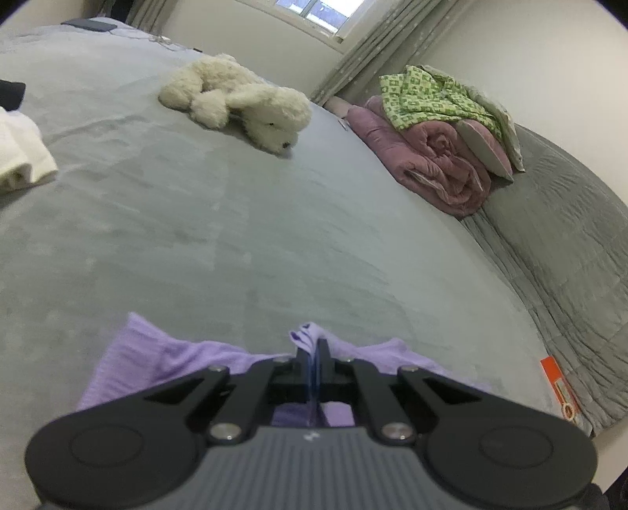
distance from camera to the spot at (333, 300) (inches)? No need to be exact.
11 in
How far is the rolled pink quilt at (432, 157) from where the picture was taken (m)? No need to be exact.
0.95 m
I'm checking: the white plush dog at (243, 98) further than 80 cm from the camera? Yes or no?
no
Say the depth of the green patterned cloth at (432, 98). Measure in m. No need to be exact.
0.95 m
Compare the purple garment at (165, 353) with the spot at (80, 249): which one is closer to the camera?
the purple garment at (165, 353)
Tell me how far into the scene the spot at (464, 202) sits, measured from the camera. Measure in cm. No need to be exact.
109 cm
